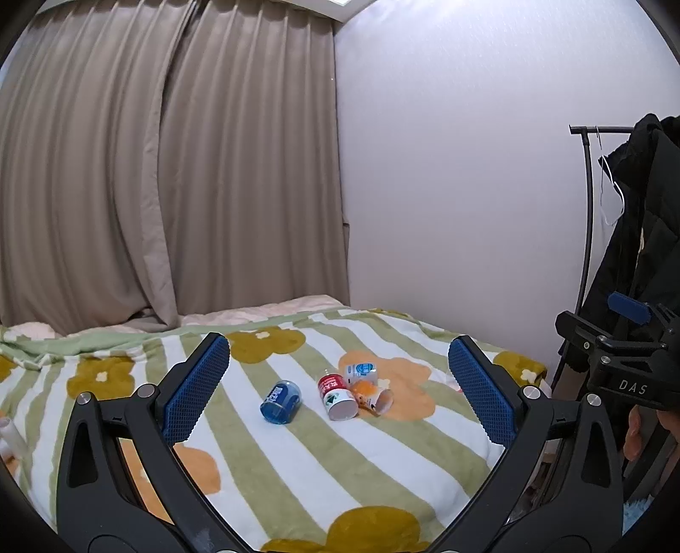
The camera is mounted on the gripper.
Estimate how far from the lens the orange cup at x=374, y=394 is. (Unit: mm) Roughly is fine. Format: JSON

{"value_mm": 465}

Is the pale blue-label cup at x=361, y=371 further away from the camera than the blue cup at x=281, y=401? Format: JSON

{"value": true}

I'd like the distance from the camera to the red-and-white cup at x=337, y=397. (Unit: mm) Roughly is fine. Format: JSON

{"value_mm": 450}

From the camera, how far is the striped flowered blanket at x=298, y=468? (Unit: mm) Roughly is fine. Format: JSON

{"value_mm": 318}

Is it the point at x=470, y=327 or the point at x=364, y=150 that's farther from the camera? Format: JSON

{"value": "point at x=364, y=150"}

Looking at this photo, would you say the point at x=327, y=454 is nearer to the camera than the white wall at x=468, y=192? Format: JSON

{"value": true}

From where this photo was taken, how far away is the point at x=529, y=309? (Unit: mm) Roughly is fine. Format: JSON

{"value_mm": 665}

